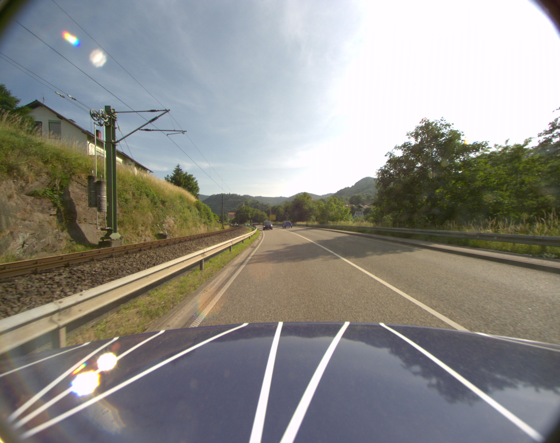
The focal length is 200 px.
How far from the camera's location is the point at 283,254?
9.88 meters

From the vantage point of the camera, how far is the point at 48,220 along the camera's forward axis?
28.6ft

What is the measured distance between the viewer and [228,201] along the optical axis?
45065 mm

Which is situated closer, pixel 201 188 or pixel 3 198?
pixel 3 198

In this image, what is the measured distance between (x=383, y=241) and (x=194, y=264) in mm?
11145

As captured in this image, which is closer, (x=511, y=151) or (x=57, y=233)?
(x=57, y=233)

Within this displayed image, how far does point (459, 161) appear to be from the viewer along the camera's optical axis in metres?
13.6

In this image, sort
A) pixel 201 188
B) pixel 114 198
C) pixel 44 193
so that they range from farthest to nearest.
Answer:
pixel 201 188 > pixel 114 198 > pixel 44 193

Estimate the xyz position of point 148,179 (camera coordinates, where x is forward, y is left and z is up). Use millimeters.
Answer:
(17711, 11969, 3975)

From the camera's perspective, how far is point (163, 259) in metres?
7.10

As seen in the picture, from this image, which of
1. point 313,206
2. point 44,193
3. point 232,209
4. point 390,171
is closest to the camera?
point 44,193

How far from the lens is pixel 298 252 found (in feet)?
33.3

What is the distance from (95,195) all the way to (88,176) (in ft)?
8.22

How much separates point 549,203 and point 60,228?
3586 cm

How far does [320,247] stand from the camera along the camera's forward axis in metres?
11.6

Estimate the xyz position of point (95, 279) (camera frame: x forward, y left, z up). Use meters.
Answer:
(4.45, 4.20, -1.26)

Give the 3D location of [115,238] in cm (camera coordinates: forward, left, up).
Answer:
(1084, 911, -79)

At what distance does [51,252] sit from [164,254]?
5.67 meters

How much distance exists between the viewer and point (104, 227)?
11.4 metres

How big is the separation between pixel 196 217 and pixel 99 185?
55.0ft

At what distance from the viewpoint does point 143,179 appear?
18.8m

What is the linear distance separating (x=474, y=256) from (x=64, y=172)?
18016 millimetres

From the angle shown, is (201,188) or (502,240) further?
(201,188)
